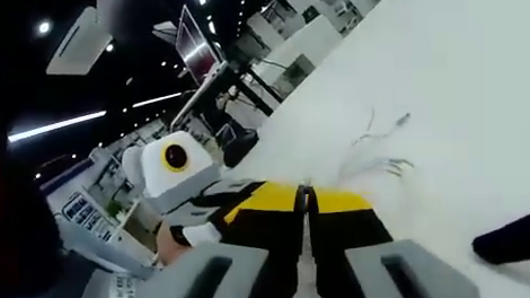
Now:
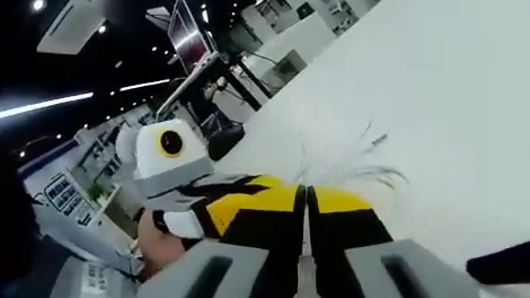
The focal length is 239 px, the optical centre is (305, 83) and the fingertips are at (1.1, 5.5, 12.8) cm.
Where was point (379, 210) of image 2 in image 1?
[380, 208]
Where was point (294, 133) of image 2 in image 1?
[306, 135]
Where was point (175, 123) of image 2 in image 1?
[179, 136]
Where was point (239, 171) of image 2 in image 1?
[246, 176]
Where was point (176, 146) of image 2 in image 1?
[181, 159]
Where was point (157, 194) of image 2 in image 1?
[172, 209]
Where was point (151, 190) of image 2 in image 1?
[163, 205]
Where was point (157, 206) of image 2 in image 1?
[175, 220]
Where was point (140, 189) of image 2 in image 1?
[152, 204]
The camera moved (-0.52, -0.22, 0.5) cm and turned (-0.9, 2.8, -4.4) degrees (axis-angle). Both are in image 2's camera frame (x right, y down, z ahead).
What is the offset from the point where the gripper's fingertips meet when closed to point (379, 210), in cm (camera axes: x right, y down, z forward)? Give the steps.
Same point in image 1: (380, 208)
Lens distortion: too large to triangulate
Estimated depth: about 13.0 cm
Right of the camera: about 4.6 cm
Down from the camera: about 8.0 cm
Offset = (right, down, depth) - fingertips = (4.6, 8.0, 13.0) - (1.1, 5.5, 12.8) = (3.5, 2.5, 0.2) cm
Between the fingers? no
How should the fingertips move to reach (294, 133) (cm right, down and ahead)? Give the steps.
Same point in image 1: (306, 135)
Lens distortion: small
Without the rotation = (306, 135) rotated by (0.9, -2.8, 4.4) degrees = (290, 131)
Disparity in x = 290 - 294 = -4 px, too small to triangulate
Estimated depth: about 31.0 cm
Right of the camera: about -1.4 cm
Down from the camera: about 6.7 cm
Offset = (right, down, depth) - fingertips = (-1.4, 6.7, 31.0) - (1.1, 5.5, 12.8) = (-2.5, 1.2, 18.2) cm
Between the fingers? no
